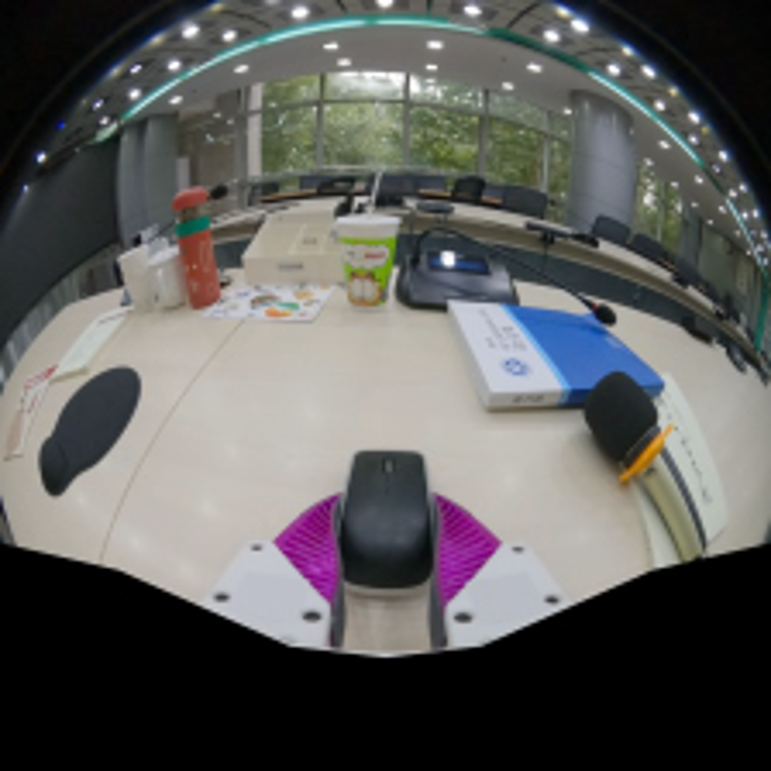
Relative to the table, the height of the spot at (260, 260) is 4.8 centimeters.
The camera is 20.1 centimeters above the table.
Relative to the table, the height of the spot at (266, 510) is 0.0 centimeters.
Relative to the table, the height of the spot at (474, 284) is 3.3 centimeters.
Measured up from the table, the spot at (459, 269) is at 4.6 centimeters.
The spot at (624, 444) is 4.1 centimeters above the table.
